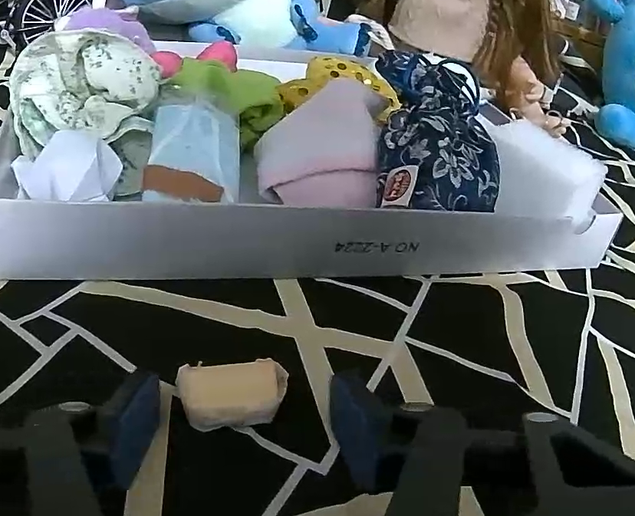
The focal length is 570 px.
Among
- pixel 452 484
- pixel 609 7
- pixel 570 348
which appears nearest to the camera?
pixel 452 484

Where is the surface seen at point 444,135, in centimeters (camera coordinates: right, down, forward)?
(5.5, -5.2, 23.8)

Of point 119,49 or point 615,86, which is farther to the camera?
point 615,86

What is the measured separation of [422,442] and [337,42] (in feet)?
1.248

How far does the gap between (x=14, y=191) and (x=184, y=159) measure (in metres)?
0.071

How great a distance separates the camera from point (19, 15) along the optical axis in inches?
15.02

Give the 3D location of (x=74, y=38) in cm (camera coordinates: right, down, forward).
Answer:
(-10.9, -10.1, 23.1)

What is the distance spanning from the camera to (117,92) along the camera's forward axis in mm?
247

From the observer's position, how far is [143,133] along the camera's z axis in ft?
0.800

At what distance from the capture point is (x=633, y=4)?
1.636 feet

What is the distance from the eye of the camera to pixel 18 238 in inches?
7.09

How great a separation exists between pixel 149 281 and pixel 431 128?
5.23 inches

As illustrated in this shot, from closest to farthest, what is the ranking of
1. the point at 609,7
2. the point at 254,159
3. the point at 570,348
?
the point at 570,348 < the point at 254,159 < the point at 609,7

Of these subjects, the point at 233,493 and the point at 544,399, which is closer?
the point at 233,493

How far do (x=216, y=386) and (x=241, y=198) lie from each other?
0.117 metres

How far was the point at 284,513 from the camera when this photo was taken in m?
0.143

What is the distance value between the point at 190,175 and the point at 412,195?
0.090 metres

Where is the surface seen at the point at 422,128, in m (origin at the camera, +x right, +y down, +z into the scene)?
(0.046, -0.056, 0.242)

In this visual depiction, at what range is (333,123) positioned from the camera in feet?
0.813

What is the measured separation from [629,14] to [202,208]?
1.748 feet

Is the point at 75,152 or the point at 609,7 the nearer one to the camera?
the point at 75,152

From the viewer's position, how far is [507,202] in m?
0.271

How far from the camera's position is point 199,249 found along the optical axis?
205 mm
